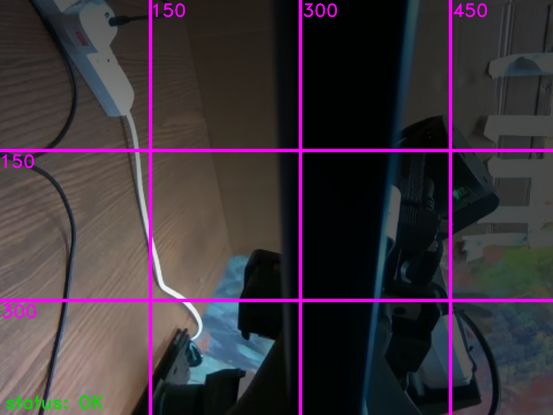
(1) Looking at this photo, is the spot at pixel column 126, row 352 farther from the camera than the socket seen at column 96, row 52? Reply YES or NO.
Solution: YES
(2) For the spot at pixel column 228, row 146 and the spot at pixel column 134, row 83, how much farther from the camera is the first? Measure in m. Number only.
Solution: 0.357
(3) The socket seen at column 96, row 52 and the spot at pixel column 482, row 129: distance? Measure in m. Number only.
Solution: 0.846
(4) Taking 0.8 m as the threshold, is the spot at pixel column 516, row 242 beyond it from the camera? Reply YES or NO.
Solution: YES
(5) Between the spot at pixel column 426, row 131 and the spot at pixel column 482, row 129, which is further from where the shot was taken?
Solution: spot at pixel column 482, row 129
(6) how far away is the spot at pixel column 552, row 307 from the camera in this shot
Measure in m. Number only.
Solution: 1.087
